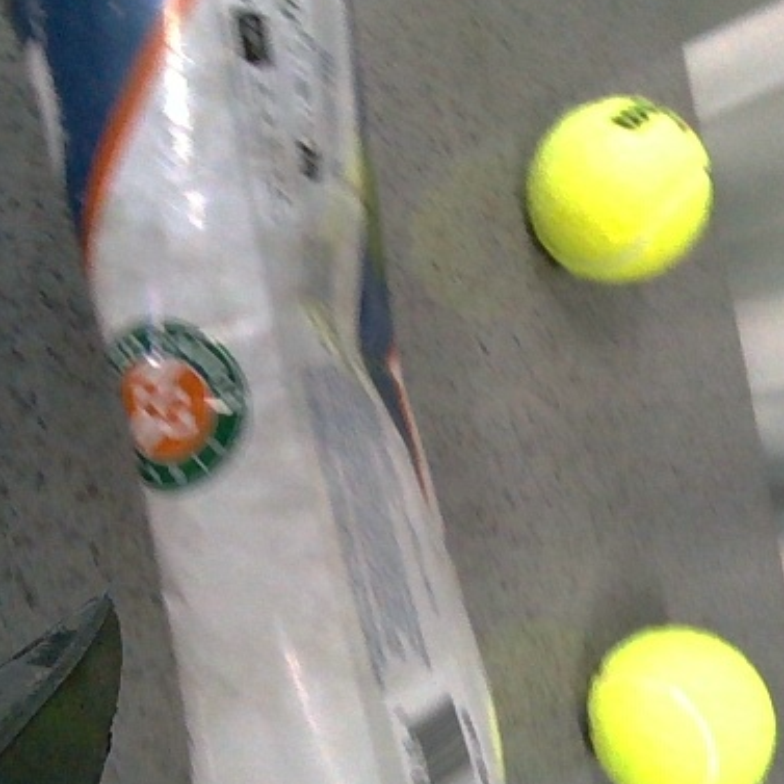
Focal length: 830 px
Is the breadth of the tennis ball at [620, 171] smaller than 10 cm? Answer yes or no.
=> yes
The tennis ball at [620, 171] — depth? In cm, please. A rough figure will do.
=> Roughly 28 cm from the viewpoint.
